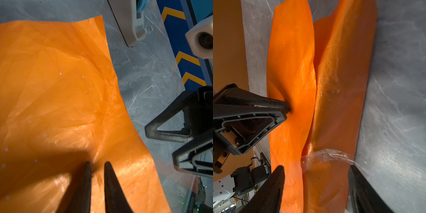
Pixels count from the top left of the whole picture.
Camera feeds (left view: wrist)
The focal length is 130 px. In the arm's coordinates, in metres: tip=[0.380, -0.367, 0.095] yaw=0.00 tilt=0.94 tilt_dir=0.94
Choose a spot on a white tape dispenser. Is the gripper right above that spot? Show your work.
White tape dispenser: at (127, 13)
Spot straight below the gripper: (98, 168)
Offset right in the picture ≈ 0.110 m
Offset up in the picture ≈ 0.234 m
Picture right, in the arm's axes = (cos(yaw), sin(yaw)) = (cos(0.00), sin(0.00)) = (1.000, 0.000)
Picture up, in the arm's axes = (-sin(yaw), cos(yaw)) = (0.000, 1.000)
Move = offset right × picture right + offset up × picture up = 0.110 × (1.000, 0.000) + 0.234 × (0.000, 1.000) = (0.110, 0.234) m
Goal = tip + move = (0.380, -0.367) + (0.110, 0.234) = (0.490, -0.133) m
Distance to move = √(0.110² + 0.234²) = 0.259 m
Lined up (within 0.02 m)? 0.259 ≥ 0.02, so no
